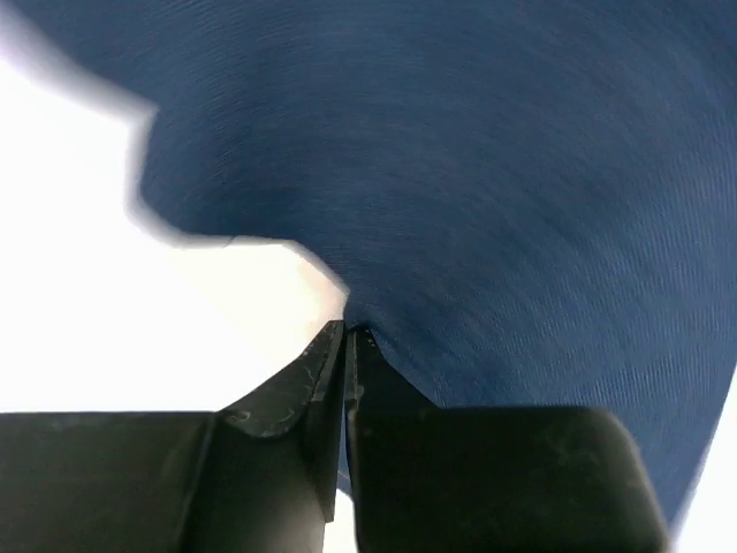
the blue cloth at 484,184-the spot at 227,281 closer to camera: blue cloth at 484,184
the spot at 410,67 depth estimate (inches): 4.2
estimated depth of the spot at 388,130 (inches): 4.5
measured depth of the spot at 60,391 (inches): 8.8
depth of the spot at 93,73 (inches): 4.7
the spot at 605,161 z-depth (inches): 4.1
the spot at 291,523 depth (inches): 2.4
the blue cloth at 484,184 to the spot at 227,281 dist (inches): 3.7
